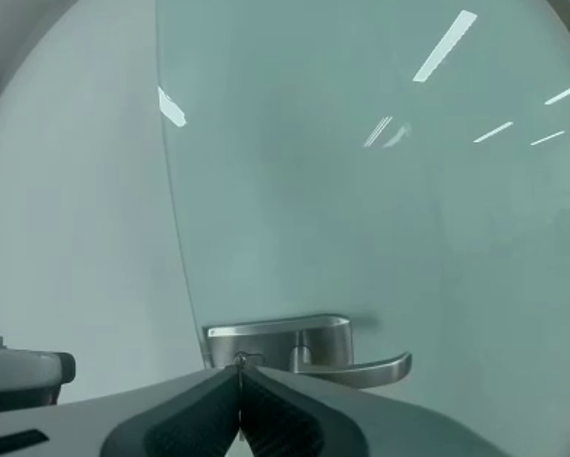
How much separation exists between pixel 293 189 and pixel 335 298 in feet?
0.52

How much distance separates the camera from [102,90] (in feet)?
1.16

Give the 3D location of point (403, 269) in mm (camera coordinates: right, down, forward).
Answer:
(163, 51, 288)

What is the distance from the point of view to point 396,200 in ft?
0.97

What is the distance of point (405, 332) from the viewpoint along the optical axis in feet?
0.91

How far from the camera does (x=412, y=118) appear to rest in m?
0.30

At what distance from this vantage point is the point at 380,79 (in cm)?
30.6

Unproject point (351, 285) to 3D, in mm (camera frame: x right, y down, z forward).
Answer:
(91, 74, 290)

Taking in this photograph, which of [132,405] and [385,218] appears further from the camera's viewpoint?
[385,218]

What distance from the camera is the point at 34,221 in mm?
283

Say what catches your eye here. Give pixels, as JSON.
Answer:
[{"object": "lock", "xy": [280, 341]}]

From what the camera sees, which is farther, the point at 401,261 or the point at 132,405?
the point at 401,261

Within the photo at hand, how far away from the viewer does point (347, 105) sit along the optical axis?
31.1 centimetres

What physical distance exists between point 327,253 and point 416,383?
0.803 feet

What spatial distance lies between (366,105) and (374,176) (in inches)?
4.28

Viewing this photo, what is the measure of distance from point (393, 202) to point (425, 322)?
0.17m

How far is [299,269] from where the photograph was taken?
0.30 meters
